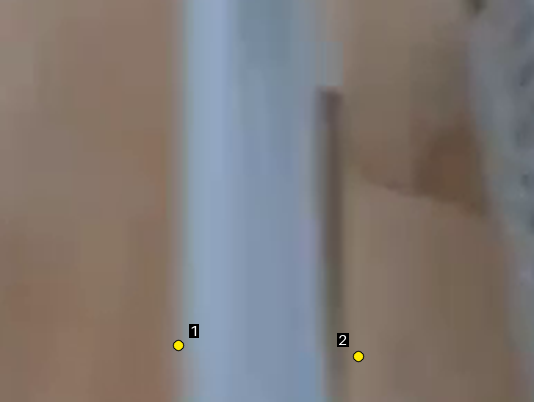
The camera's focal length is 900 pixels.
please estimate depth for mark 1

20.5 cm

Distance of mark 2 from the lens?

21.7 cm

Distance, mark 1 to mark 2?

4.5 cm

